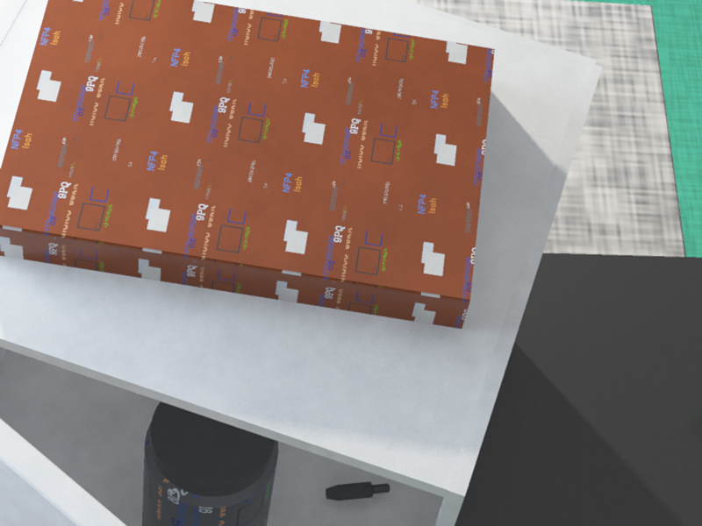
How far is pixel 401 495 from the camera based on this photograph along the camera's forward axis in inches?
43.33

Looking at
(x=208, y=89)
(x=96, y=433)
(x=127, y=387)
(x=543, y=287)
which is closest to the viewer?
(x=127, y=387)

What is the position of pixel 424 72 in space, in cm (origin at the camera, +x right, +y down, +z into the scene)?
(3.6, -9.4, 90.9)

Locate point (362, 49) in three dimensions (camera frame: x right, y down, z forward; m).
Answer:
(0.006, -0.105, 0.913)

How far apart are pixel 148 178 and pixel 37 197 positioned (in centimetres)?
5.2

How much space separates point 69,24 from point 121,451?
11.82 inches

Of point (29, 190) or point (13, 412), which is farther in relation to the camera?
point (13, 412)

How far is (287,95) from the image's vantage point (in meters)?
0.892

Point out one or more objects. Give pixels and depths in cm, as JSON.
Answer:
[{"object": "plug", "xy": [355, 491], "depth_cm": 108.9}]

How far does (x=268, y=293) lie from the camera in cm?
85.2

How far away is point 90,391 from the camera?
111.7cm

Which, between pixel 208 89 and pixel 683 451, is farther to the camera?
pixel 683 451

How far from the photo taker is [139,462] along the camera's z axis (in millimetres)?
1094

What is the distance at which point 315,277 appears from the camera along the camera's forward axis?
2.747 feet

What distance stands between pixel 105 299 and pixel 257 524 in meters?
0.200

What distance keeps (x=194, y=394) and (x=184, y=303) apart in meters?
0.048

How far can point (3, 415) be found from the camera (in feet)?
3.613

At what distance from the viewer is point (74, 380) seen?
44.09 inches
